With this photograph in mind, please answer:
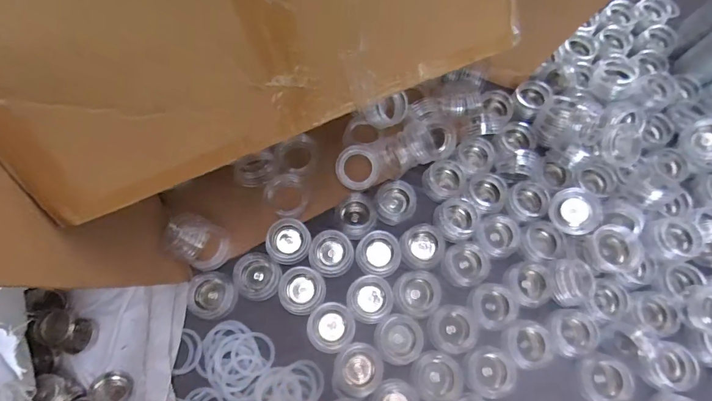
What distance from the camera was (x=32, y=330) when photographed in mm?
491

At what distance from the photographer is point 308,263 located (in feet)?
1.821

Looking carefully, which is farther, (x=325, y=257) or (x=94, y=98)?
(x=325, y=257)

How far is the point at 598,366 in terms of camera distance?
0.509 metres

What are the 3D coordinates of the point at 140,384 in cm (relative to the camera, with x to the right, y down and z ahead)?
(-27.4, 23.3, 48.6)

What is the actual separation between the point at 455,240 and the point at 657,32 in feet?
1.882

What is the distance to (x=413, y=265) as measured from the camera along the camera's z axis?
0.551m

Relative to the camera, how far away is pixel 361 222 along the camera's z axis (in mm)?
577

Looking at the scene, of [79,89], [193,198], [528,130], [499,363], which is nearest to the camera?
[79,89]

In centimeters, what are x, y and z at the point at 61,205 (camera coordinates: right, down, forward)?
(-24.1, 0.4, 31.4)

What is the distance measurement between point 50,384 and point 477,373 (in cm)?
52.3

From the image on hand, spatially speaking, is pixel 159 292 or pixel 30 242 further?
pixel 159 292

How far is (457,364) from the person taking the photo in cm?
50.5

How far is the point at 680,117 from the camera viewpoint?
0.623 m

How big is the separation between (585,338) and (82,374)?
2.140 feet

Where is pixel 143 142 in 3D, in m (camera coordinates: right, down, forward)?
(-0.179, -0.049, 0.323)

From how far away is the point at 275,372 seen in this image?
50.3cm

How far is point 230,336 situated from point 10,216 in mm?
305

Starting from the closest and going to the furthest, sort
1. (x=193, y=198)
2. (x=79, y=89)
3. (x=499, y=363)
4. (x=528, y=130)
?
(x=79, y=89), (x=499, y=363), (x=193, y=198), (x=528, y=130)

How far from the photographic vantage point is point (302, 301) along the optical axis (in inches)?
21.15

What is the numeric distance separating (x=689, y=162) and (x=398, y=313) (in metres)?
0.523

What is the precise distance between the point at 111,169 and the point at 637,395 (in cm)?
65.1

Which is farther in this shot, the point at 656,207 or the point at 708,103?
the point at 708,103
